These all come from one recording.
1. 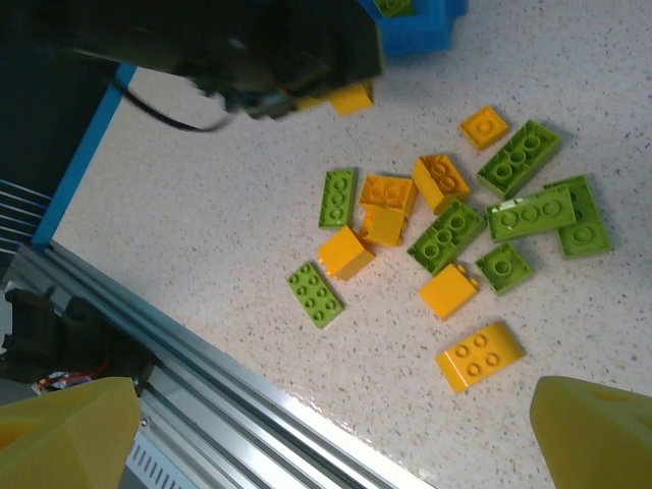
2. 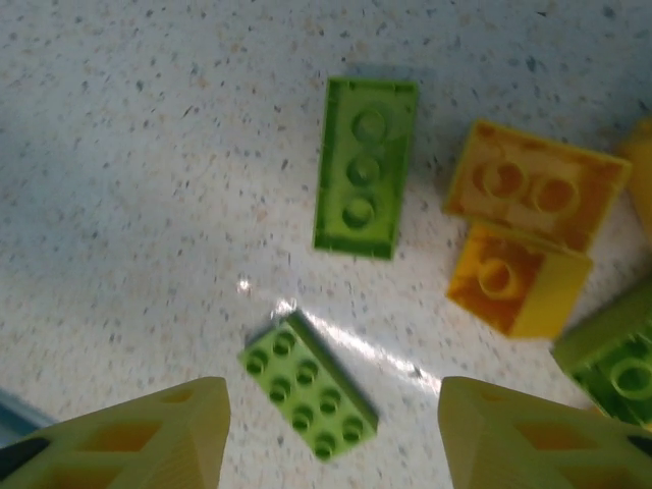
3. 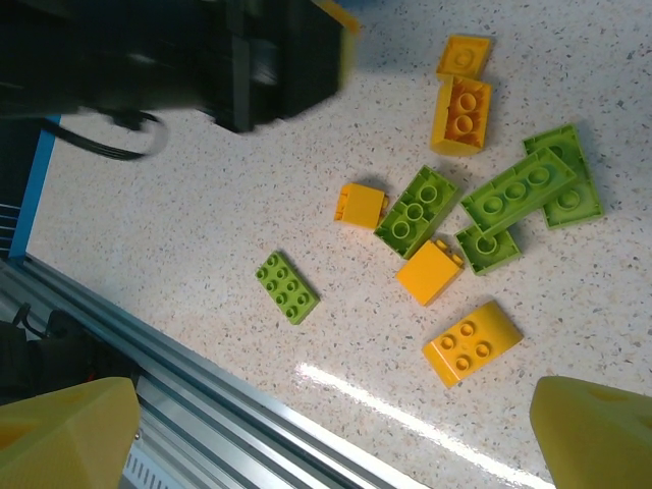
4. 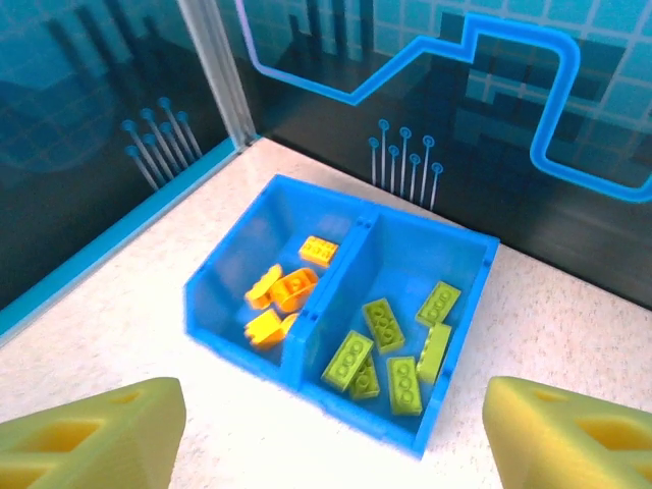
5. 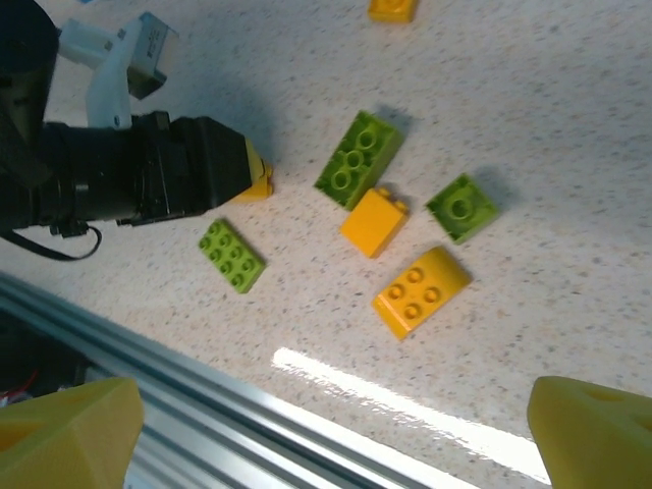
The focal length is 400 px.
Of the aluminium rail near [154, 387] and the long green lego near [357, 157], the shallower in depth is the long green lego.
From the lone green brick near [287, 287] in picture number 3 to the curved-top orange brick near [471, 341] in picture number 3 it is 16.2cm.
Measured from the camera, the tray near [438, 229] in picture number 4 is 47.1cm away.
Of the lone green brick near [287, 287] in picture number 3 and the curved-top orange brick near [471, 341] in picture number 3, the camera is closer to the curved-top orange brick.
